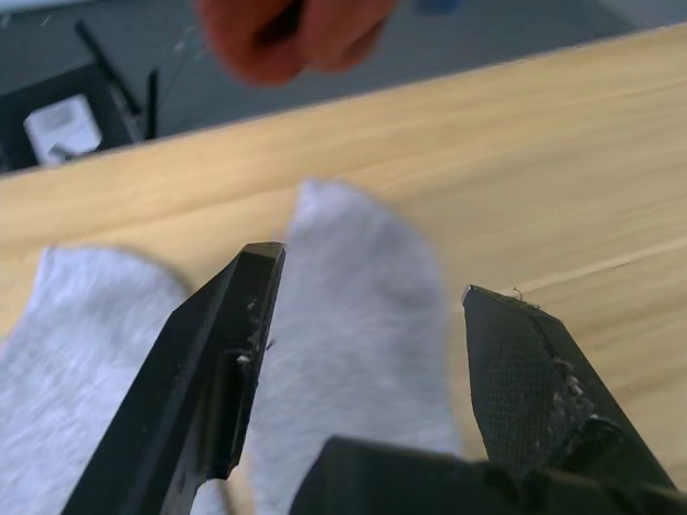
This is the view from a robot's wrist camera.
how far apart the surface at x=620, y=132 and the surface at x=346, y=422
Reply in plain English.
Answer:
19.1 cm or so.
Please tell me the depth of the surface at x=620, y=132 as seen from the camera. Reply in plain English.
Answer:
The camera is 21.2 cm from the surface at x=620, y=132.
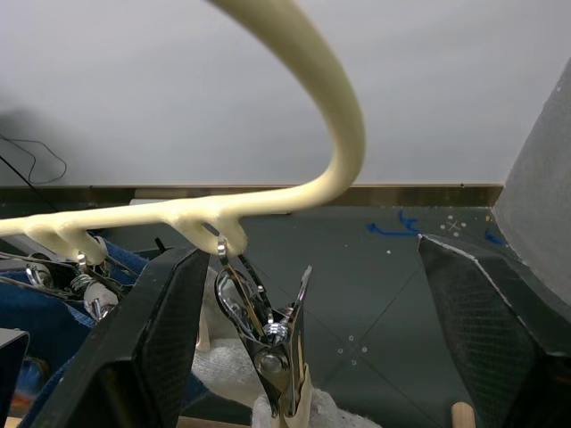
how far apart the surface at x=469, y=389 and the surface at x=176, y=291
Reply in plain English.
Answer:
7.0 cm or so.
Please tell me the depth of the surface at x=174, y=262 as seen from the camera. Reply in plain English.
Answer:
The camera is 8.1 cm from the surface at x=174, y=262.
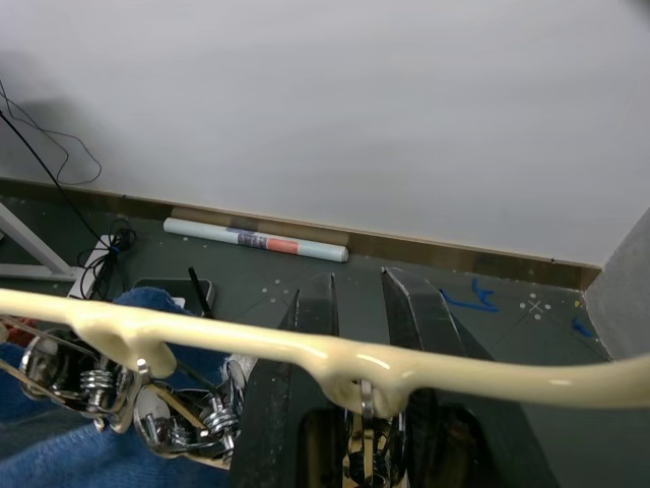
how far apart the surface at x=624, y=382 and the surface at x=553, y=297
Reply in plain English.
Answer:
110.9 cm or so.
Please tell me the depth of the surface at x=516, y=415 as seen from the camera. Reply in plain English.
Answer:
The camera is 6.3 cm from the surface at x=516, y=415.
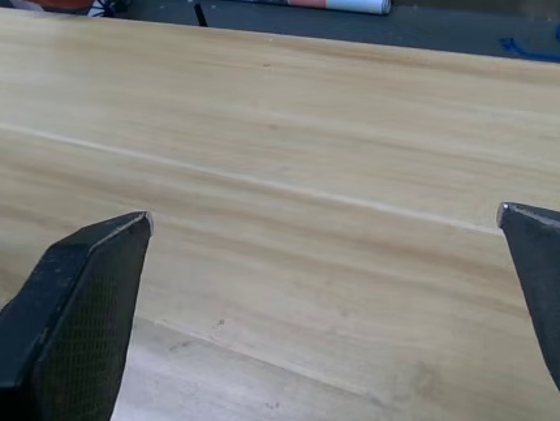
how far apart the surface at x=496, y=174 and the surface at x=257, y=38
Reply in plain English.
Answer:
19.5 cm or so.
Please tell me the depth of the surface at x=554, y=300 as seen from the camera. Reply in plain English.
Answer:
The camera is 8.6 cm from the surface at x=554, y=300.
